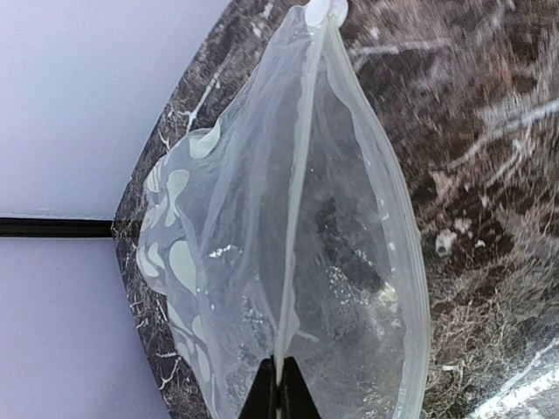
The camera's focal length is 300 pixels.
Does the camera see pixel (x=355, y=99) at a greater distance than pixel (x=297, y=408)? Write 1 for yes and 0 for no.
1
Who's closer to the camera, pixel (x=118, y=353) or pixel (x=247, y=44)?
pixel (x=247, y=44)
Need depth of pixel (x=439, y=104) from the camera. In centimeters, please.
approx. 16.3 cm
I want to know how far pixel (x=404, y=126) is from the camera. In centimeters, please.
approx. 18.0 cm
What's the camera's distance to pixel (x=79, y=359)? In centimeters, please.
approx. 40.5 cm
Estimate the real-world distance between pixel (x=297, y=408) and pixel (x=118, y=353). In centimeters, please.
approx. 52.6 cm
